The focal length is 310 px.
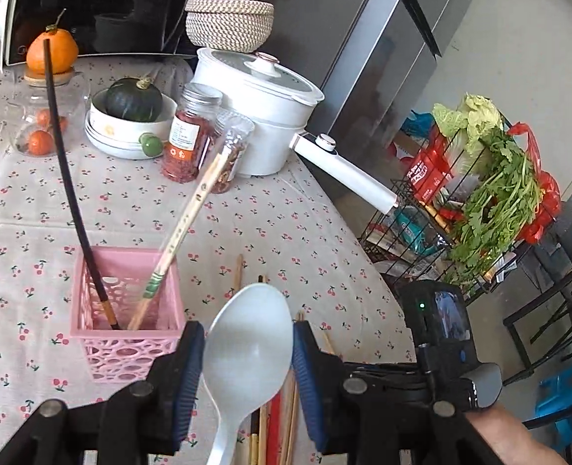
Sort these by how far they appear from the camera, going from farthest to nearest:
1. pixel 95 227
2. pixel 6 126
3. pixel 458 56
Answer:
pixel 458 56
pixel 6 126
pixel 95 227

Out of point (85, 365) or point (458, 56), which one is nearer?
point (85, 365)

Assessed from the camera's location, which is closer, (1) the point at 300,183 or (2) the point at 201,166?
(2) the point at 201,166

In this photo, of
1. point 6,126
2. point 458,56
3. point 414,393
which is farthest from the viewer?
point 458,56

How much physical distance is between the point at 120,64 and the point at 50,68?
0.54 m

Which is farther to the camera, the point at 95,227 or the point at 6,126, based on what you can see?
the point at 6,126

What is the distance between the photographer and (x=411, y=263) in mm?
610

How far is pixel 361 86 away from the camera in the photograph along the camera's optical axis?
680 millimetres

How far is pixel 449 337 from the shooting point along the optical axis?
0.644ft

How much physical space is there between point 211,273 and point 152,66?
54.5 cm

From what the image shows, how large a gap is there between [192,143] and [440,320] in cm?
37.3

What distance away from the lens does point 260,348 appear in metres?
0.12

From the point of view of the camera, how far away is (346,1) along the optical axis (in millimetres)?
561

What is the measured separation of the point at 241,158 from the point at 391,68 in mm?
588

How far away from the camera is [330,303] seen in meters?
0.40

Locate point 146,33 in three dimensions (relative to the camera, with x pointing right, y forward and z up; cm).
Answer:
(-26.8, 48.2, 41.9)

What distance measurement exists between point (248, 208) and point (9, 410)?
416 mm

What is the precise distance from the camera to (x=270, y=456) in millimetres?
218

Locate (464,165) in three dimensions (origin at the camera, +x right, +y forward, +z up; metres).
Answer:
(0.331, 0.485, 0.127)

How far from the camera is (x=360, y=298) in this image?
43.5 cm

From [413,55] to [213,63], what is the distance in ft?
2.47

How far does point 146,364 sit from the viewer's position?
0.651 ft

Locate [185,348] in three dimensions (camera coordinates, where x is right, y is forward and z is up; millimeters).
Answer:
(-33, 92, -38)
